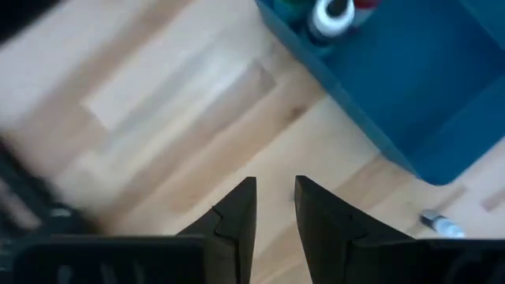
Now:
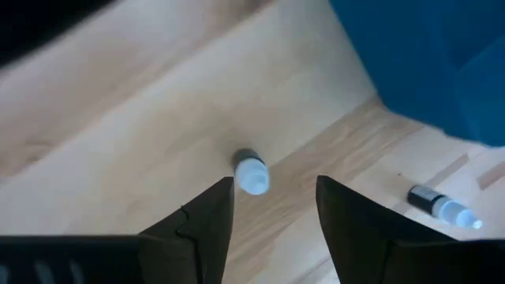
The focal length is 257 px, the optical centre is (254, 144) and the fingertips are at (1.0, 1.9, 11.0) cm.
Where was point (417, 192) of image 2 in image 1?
[425, 214]
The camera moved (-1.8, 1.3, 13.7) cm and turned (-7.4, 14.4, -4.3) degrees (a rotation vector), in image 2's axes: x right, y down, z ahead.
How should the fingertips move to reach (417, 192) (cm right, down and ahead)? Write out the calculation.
Same point in image 1: (425, 214)
Lens distortion: small
Without the rotation = (425, 214) rotated by (7.4, -14.4, 4.3) degrees = (337, 182)
Shift in x = 337 - 417 = -80 px
Pixels from centre = 337 - 254 = 83 px
Depth = (focal length * move right - pixels from centre * move ahead) / shift = (257 * (-1.8) - 83 * 13.7) / (-80) = (-462.6 - 1137.1) / (-80) = -1599.7 / (-80) = 20.0 cm
Right of the camera: about 12.9 cm
Down from the camera: about 3.8 cm
Offset = (right, down, depth) - fingertips = (12.9, 3.8, 20.0) - (1.0, 1.9, 11.0) = (11.9, 1.9, 9.0) cm
If I closed now, would that point be between the fingertips? no
